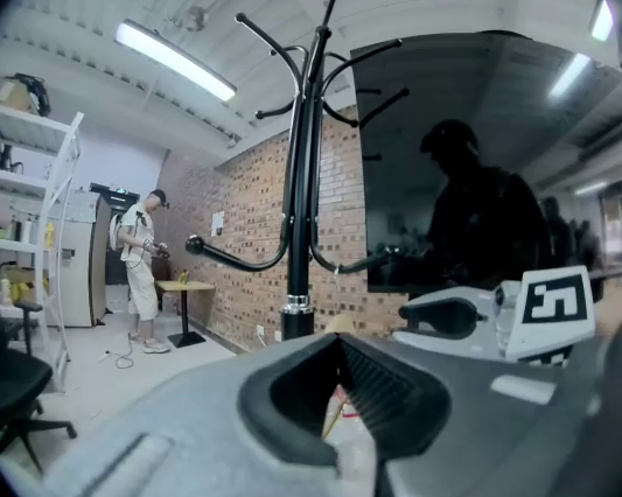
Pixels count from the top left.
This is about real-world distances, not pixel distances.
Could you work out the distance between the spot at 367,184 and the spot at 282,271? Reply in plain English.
~1.20 meters
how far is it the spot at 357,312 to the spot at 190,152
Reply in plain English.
Just about 2.83 meters.
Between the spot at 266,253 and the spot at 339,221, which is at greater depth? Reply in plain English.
I think the spot at 266,253.
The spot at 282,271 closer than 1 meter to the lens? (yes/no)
no
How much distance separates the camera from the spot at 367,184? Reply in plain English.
Around 0.32 meters.
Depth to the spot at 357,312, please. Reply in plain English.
Roughly 1.07 meters.
